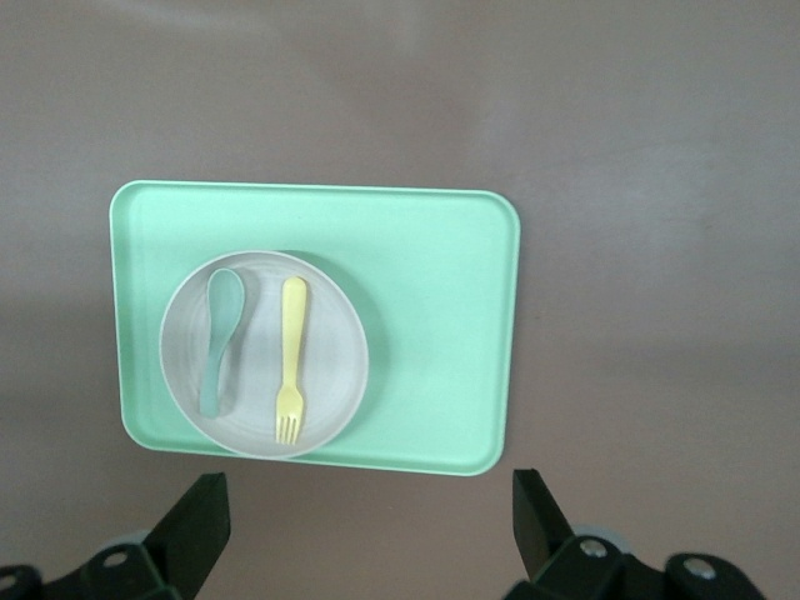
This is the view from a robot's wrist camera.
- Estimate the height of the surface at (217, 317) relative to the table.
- 2.0 centimetres.
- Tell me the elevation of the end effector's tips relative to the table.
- 29.0 centimetres.
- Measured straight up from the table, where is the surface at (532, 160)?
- 0.0 centimetres.
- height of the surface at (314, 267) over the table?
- 2.5 centimetres.
